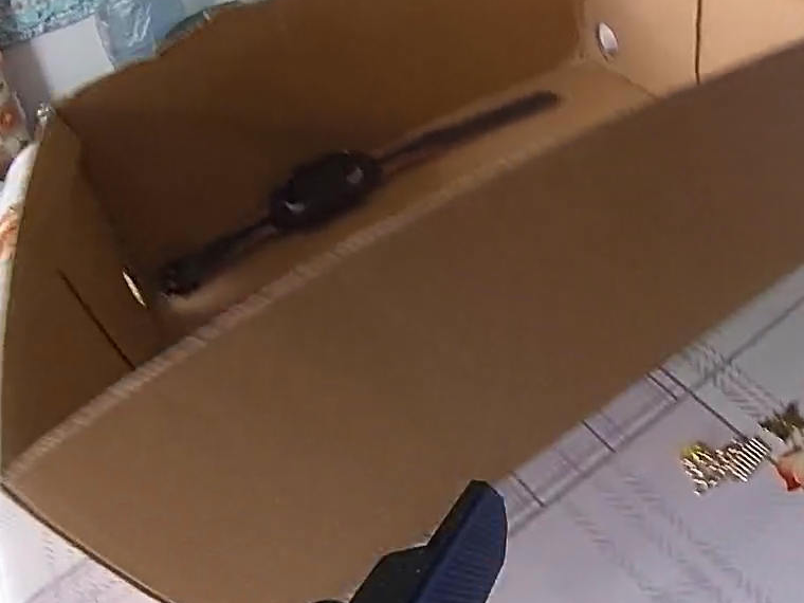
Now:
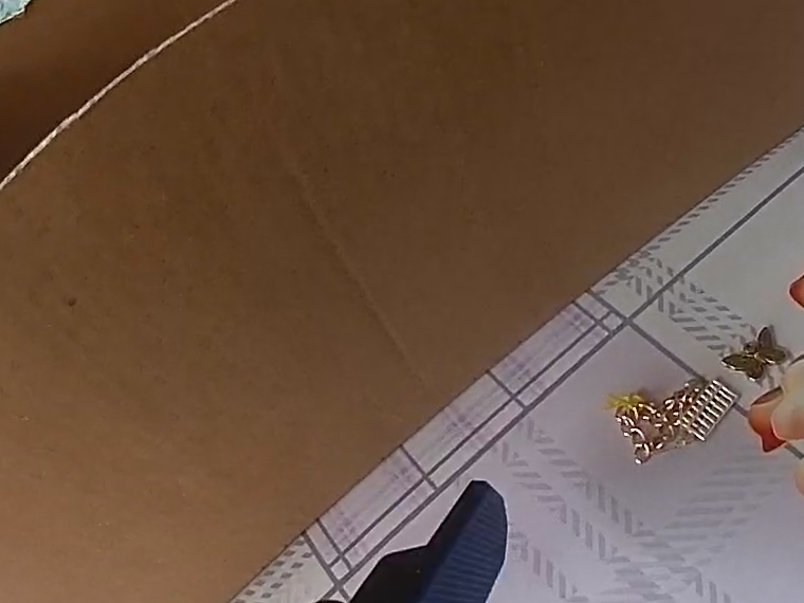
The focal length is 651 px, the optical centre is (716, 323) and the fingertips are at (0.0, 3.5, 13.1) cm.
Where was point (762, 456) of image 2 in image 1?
[786, 494]
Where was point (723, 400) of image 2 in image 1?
[759, 453]
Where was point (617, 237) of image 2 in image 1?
[681, 328]
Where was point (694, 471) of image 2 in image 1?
[737, 501]
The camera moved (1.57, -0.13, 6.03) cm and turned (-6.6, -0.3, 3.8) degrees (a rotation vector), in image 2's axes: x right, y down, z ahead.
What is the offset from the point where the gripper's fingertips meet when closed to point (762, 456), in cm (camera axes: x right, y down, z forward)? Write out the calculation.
In image 1: (786, 494)
Lens distortion: too large to triangulate
Depth ≈ 14.9 cm
Right of the camera = (x - centre x) · depth / focal length = (762 - 716) · 14.9 / 651 = 1.1 cm
Down from the camera = (y - centre y) · depth / focal length = (456 - 323) · 14.9 / 651 = 3.0 cm
Offset = (right, down, depth) - fingertips = (1.1, 3.0, 14.9) - (0.0, 3.5, 13.1) = (1.1, -0.5, 1.8) cm
Between the fingers? no
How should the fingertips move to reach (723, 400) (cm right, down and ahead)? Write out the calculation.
In image 1: (759, 453)
Lens distortion: small
Without the rotation = (759, 453) rotated by (6.6, 0.3, -3.8) degrees = (768, 373)
Disparity in x = 768 - 723 = 45 px
Pixels from centre = 768 - 716 = 52 px
Depth = (focal length · move right - pixels from centre · move ahead) / disparity = (651 · 1.57 - 52 · 6.03) / 45 = (1022.07 - 313.56) / 45 = 708.51 / 45 = 15.7 cm
Right of the camera = (x - centre x) · depth / focal length = (723 - 716) · 15.7 / 651 = 0.2 cm
Down from the camera = (y - centre y) · depth / focal length = (400 - 323) · 15.7 / 651 = 1.9 cm
Offset = (right, down, depth) - fingertips = (0.2, 1.9, 15.7) - (0.0, 3.5, 13.1) = (0.2, -1.6, 2.6) cm
Between the fingers? no
